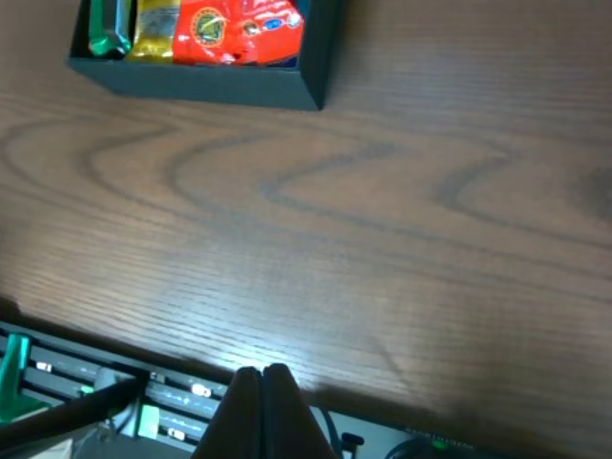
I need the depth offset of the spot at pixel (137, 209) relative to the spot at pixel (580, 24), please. 0.06 meters
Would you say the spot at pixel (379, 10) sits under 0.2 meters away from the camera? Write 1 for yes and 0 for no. 0
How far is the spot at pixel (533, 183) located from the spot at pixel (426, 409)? 0.18 meters
